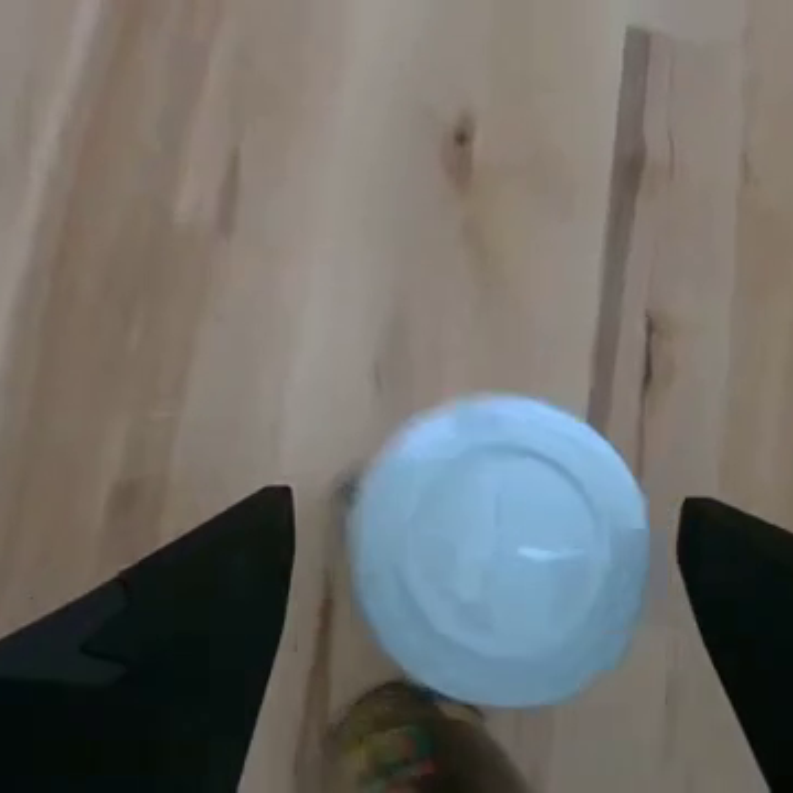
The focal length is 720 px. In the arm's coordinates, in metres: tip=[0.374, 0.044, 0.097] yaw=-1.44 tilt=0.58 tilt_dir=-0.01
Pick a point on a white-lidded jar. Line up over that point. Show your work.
White-lidded jar: pixel (498, 542)
Going straight down, the gripper lands at: (492, 524)
Offset right in the image: about 0.000 m
Offset up in the image: about -0.003 m
Image right, in the arm's axes = (cos(yaw), sin(yaw)) = (cos(-1.44), sin(-1.44)) = (0.130, -0.991)
Image up, in the arm's axes = (-sin(yaw), cos(yaw)) = (0.991, 0.130)
Move = offset right * image right + offset up * image up = 0.000 * (0.130, -0.991) + (-0.003) * (0.991, 0.130) = (-0.003, 0.000) m
Target = tip + move = (0.374, 0.044) + (-0.003, 0.000) = (0.371, 0.044) m
Length of the move = sqrt((-0.003)^2 + 0.000^2) = 0.003 m
Lined up before the move (within 0.02 m)? 0.003 < 0.02, so yes
